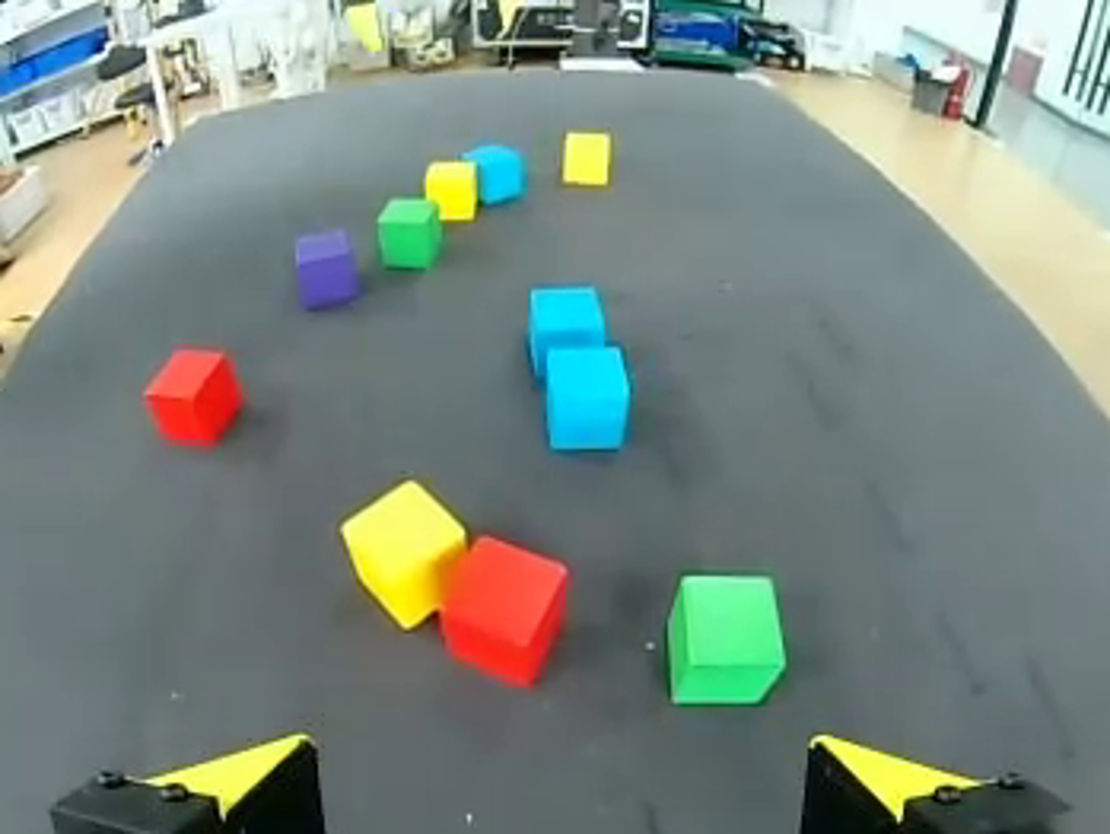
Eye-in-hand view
Q1. Which way across the photo must the yellow cube at (x=408, y=542) be dragged so that it reaches the green cube at (x=726, y=644)? Answer right or left.
A1. right

Q2. To reach the light blue cube at (x=583, y=377), which way would the yellow cube at (x=408, y=542) need to slide across the image, right or left?
A2. right

Q3. right or left: where does the red cube at (x=507, y=596) have to go to get to the green cube at (x=726, y=644)?
A3. right

Q4. Would the light blue cube at (x=583, y=377) be too wide for fingers opened to 4.2 cm? Answer yes or no.
A4. no

Q5. Up or down: where is the light blue cube at (x=583, y=377) in the image relative to the green cube at (x=726, y=644)?
A5. up

